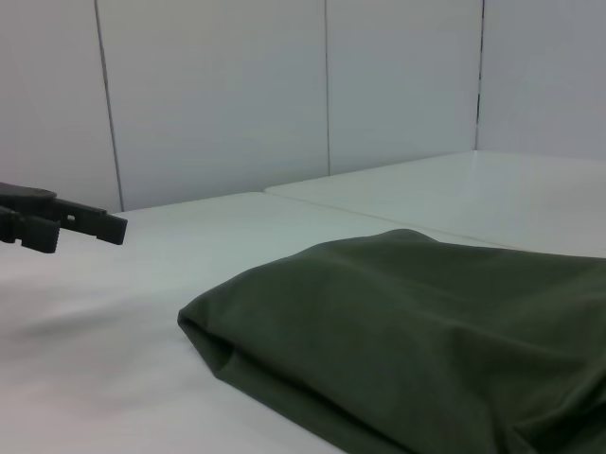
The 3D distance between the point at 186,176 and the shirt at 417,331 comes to 0.706 m.
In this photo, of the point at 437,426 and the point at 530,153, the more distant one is the point at 530,153.
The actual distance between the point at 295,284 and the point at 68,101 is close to 0.605 m.
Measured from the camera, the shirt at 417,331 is 0.298 m away.
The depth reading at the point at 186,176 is 0.940 m.
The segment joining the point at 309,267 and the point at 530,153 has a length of 0.968 m.
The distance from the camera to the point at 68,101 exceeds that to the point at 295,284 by 0.457 m.
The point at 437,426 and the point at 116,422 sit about 0.173 m from each other.
